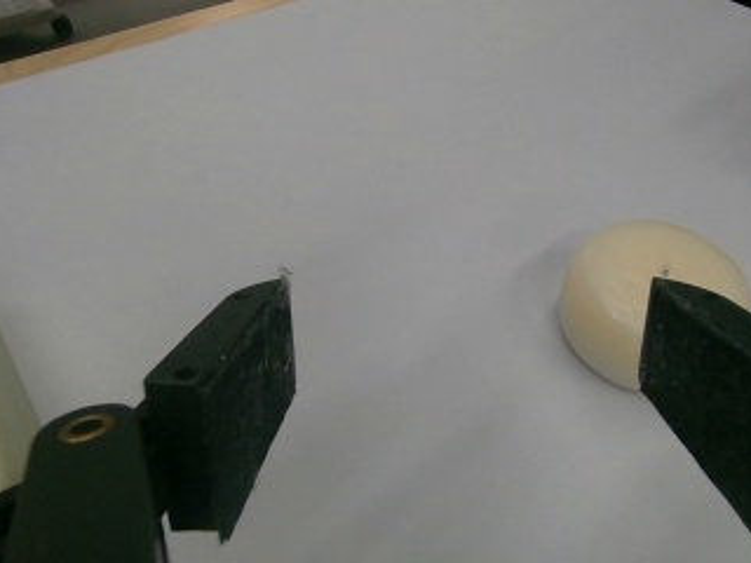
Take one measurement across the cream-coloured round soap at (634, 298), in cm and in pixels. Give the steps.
True size ≈ 6.7 cm
Endpoints: (570, 345), (711, 243)
Size in pixels = sqrt((711 - 570)^2 + (345 - 243)^2) = 174 px
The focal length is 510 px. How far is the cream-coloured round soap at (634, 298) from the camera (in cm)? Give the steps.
Depth = focal length * true size / size in pixels = 510 * 6.7 / 174 = 19.6 cm
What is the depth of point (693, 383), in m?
0.083
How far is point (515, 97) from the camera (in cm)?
31.8
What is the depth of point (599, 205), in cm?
25.7
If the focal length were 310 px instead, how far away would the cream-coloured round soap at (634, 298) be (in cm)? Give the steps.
Depth = focal length * true size / size in pixels = 310 * 6.7 / 174 = 11.9 cm
